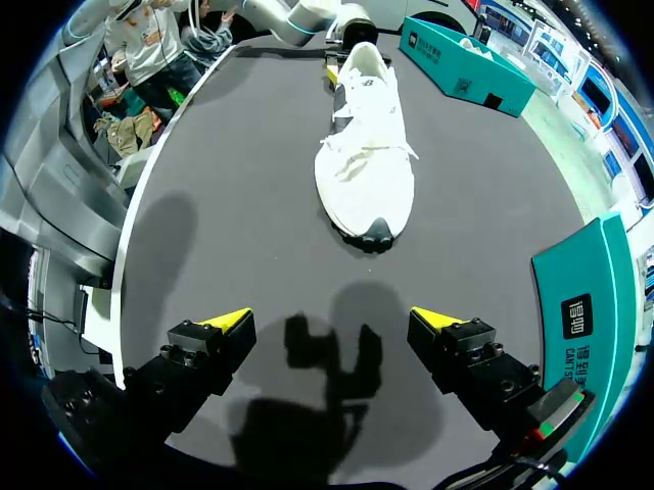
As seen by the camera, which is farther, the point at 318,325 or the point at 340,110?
the point at 340,110

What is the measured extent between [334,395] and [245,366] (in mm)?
92

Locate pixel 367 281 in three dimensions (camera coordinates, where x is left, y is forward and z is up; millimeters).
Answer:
(-36, 215, -47)

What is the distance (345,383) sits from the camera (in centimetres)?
17.3

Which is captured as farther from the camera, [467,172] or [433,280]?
[467,172]

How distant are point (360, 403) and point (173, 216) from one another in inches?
12.81

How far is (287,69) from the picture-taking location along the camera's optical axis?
0.41 metres

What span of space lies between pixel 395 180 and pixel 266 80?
0.41 metres

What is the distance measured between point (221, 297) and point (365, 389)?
176 millimetres

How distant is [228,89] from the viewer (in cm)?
38.3

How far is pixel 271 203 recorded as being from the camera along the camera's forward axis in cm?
25.1

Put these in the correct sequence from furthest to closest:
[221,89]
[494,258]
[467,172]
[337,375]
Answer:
[221,89]
[467,172]
[494,258]
[337,375]

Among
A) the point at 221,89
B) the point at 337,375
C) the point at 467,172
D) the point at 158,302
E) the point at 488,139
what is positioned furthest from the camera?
the point at 221,89

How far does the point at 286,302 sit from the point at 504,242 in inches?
11.54

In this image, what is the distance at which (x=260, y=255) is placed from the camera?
0.736ft

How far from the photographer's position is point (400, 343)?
0.619ft

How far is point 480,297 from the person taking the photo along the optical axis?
0.671ft

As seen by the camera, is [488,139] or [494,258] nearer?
[494,258]

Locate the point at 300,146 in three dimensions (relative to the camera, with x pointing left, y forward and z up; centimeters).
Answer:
(4.4, 28.9, 12.6)

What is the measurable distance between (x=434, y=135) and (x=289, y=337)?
366mm

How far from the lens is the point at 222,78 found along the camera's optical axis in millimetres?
421

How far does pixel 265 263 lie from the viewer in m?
0.22

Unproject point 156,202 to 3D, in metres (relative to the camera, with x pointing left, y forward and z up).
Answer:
(0.275, 0.255, 0.051)
